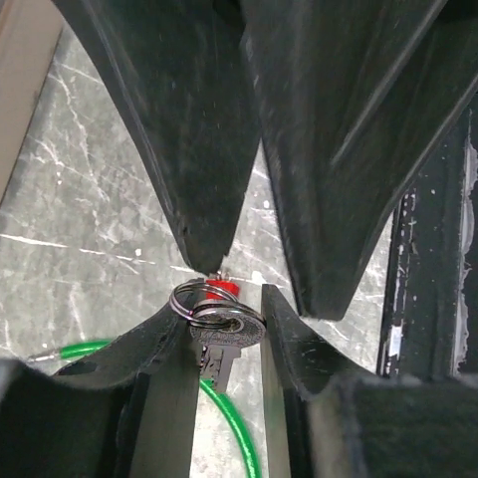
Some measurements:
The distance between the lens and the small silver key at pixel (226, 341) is 13 cm.
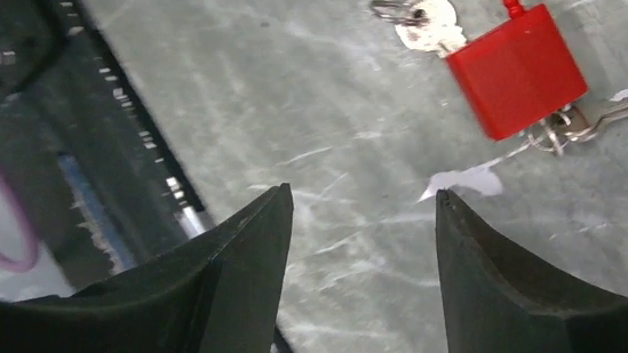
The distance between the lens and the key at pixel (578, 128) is 16 cm.
